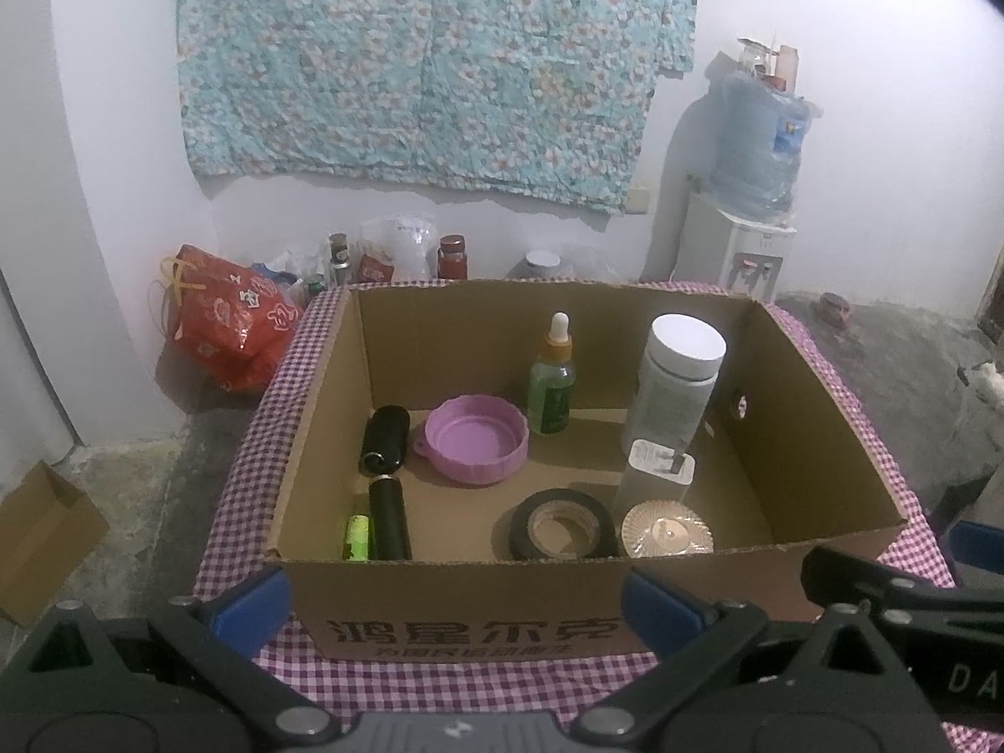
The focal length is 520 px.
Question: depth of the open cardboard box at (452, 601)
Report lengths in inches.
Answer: 9.4 inches

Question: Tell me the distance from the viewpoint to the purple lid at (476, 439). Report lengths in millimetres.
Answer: 425 millimetres

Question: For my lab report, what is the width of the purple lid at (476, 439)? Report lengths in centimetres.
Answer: 8.4 centimetres

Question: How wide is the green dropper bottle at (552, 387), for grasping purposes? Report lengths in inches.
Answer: 1.4 inches

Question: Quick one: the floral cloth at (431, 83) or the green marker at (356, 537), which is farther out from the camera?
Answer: the floral cloth

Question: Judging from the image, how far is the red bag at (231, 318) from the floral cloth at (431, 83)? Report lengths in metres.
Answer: 0.792 metres

